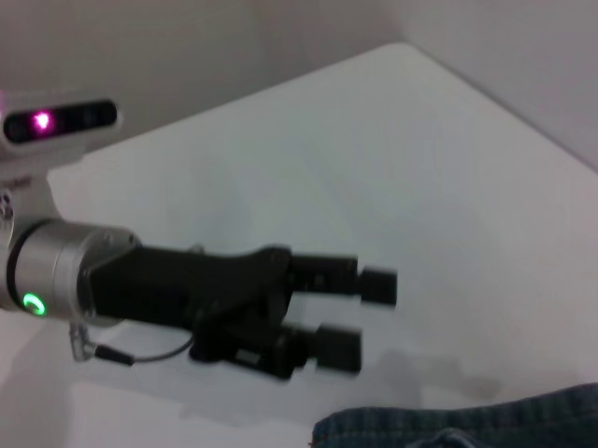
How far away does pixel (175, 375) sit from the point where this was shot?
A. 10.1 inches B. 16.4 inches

B

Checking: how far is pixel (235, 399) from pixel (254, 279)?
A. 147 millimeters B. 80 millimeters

A

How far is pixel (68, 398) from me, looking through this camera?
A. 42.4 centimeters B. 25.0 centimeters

A

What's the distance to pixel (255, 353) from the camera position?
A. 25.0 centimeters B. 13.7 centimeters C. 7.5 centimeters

A

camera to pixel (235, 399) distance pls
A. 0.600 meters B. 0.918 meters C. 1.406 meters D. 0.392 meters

D

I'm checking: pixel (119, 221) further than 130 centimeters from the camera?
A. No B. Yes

A

